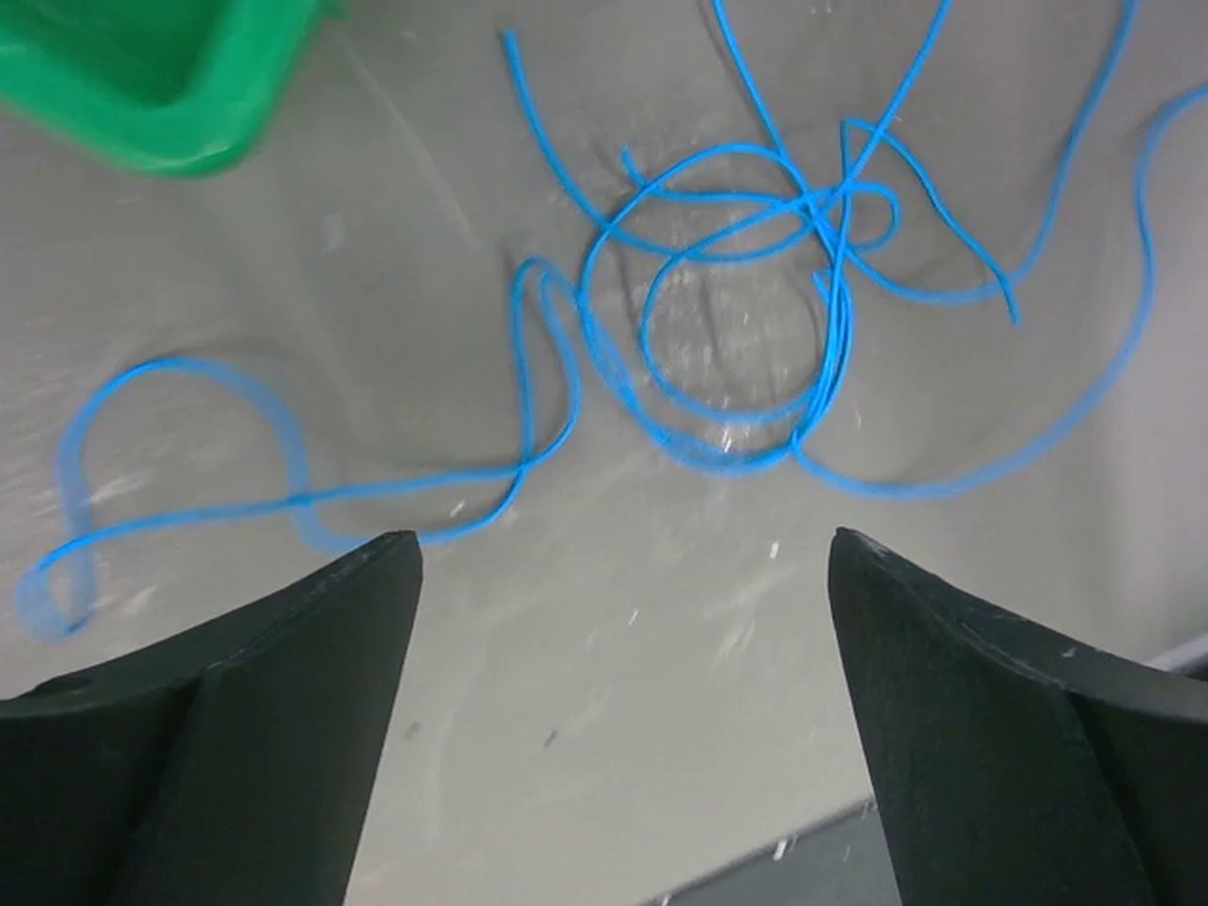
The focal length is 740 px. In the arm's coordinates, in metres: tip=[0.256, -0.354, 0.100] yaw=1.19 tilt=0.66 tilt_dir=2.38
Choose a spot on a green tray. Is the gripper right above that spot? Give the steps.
Green tray: pixel (102, 80)
Spot straight below the gripper: (545, 445)
Gap right in the image ≈ -0.086 m
Gap up in the image ≈ 0.087 m
Image right, in the arm's axes = (cos(yaw), sin(yaw)) = (cos(1.19), sin(1.19)) = (0.372, 0.928)
Image up, in the arm's axes = (-sin(yaw), cos(yaw)) = (-0.928, 0.372)
Move = gap right × image right + gap up × image up = -0.086 × (0.372, 0.928) + 0.087 × (-0.928, 0.372) = (-0.113, -0.047) m
Target = tip + move = (0.256, -0.354) + (-0.113, -0.047) = (0.143, -0.401) m
Distance to move = √((-0.113)² + (-0.047)²) = 0.122 m
Lined up (within 0.02 m)? 0.122 ≥ 0.02, so no
